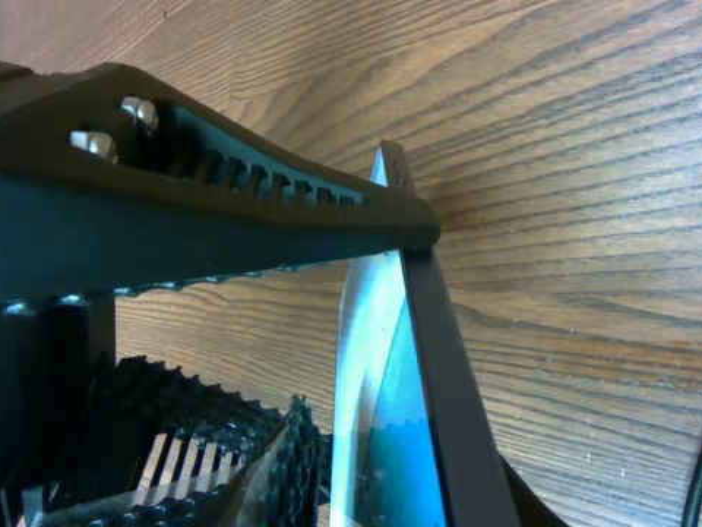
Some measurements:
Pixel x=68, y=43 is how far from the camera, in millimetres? It's roughly 518 millimetres from the lens.
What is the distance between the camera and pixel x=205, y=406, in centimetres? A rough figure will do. It's about 14 centimetres away.
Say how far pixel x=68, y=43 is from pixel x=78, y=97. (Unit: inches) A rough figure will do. Approximately 21 inches.
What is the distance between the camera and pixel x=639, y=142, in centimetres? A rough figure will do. Depth: 16 centimetres.
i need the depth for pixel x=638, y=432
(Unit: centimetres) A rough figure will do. 17 centimetres, roughly.
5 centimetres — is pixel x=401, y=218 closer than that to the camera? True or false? False.
